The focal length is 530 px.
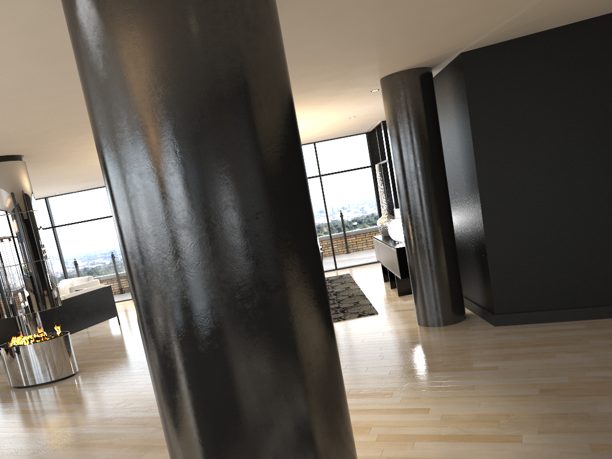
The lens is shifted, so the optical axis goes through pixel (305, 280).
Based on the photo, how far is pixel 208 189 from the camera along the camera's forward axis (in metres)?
2.07

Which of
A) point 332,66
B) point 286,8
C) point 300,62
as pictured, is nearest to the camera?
point 286,8

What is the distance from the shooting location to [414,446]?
131 inches

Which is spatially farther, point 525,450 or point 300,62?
point 300,62

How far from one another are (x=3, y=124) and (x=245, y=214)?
356 cm

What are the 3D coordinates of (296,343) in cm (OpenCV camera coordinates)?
(-4, 27, 228)

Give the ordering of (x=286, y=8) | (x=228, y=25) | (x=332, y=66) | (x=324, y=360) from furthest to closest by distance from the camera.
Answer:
(x=332, y=66)
(x=286, y=8)
(x=324, y=360)
(x=228, y=25)

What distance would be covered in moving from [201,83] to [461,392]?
9.85 feet

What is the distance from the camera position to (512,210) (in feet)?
17.0

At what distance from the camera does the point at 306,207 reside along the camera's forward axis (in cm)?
237

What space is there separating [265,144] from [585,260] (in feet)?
13.3

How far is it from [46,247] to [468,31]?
206 inches

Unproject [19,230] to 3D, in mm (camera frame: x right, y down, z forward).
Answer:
(-3345, -580, 6157)

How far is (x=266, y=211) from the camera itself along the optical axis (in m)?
2.18

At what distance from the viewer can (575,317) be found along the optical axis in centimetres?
516

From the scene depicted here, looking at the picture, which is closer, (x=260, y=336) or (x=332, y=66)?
(x=260, y=336)

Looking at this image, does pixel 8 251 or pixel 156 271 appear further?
pixel 8 251

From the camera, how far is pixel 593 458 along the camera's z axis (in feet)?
9.36

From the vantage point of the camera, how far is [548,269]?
204 inches

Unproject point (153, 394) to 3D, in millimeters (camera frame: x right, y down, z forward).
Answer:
(-1537, 1149, 5312)

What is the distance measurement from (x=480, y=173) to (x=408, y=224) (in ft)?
3.04

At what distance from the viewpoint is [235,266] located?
2.13 m

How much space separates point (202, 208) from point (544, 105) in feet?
13.4
